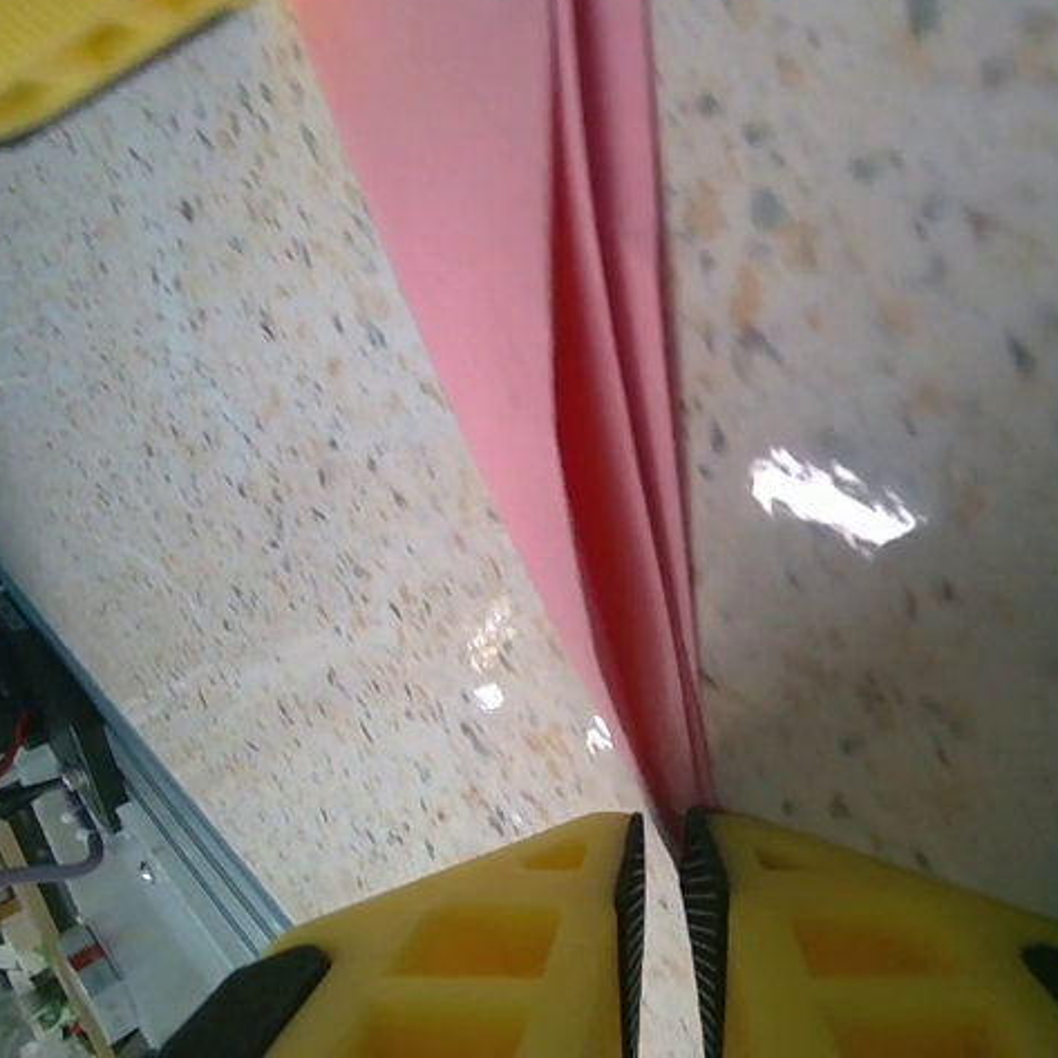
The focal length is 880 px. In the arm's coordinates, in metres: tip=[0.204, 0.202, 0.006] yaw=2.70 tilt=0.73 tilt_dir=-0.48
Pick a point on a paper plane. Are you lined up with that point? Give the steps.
Paper plane: pixel (502, 253)
Going straight down, the gripper lands at: (673, 854)
Error right in the picture ≈ -0.022 m
Error up in the picture ≈ 0.060 m
Picture right, in the arm's axes = (cos(yaw), sin(yaw)) = (cos(2.70), sin(2.70)) = (-0.904, 0.427)
Picture up, in the arm's axes = (-sin(yaw), cos(yaw)) = (-0.427, -0.904)
Move = error right × picture right + error up × picture up = -0.022 × (-0.904, 0.427) + 0.060 × (-0.427, -0.904) = (-0.006, -0.064) m
Goal = tip + move = (0.204, 0.202) + (-0.006, -0.064) = (0.198, 0.138) m
Distance to move = √((-0.006)² + (-0.064)²) = 0.064 m
Lined up (within 0.02 m)? 0.064 ≥ 0.02, so no
